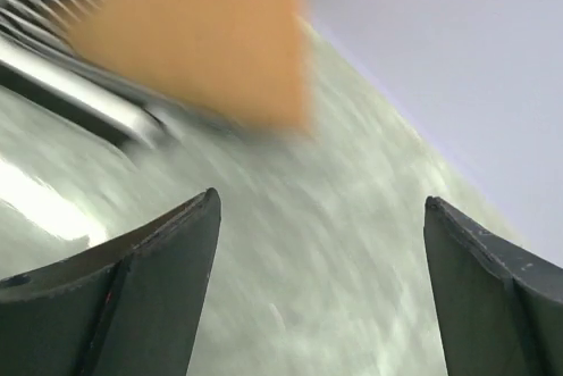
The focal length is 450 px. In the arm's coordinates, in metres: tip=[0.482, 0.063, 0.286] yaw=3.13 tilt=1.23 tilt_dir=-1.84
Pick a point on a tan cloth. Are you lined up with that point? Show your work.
Tan cloth: at (195, 23)
Spot straight below the gripper: (144, 242)
Error right in the picture ≈ 0.011 m
Error up in the picture ≈ 0.185 m
Picture right, in the arm's axes = (cos(yaw), sin(yaw)) = (cos(3.13), sin(3.13)) = (-1.000, 0.012)
Picture up, in the arm's axes = (-sin(yaw), cos(yaw)) = (-0.012, -1.000)
Move = error right × picture right + error up × picture up = 0.011 × (-1.000, 0.012) + 0.185 × (-0.012, -1.000) = (-0.013, -0.185) m
Goal = tip + move = (0.482, 0.063) + (-0.013, -0.185) = (0.469, -0.122) m
Distance to move = √((-0.013)² + (-0.185)²) = 0.185 m
Lined up (within 0.02 m)? 0.185 ≥ 0.02, so no
